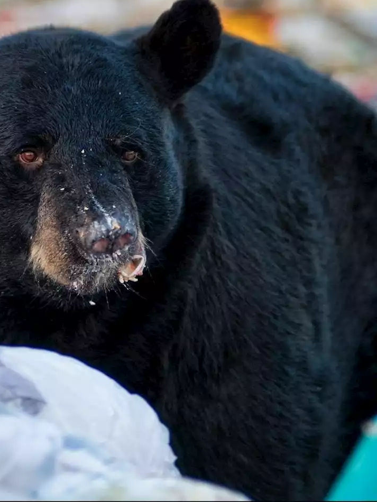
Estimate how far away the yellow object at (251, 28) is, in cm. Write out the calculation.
Edges: (222, 26), (275, 29)
Actual size: about 9.8 cm
Apparent size = sqrt((275 - 222)^2 + (29 - 26)^2) = 53 px
Focal length: about 9120 px
Distance from the camera = focal length * actual size / apparent size = 9120 * 9.8 / 53 = 1686.3 cm
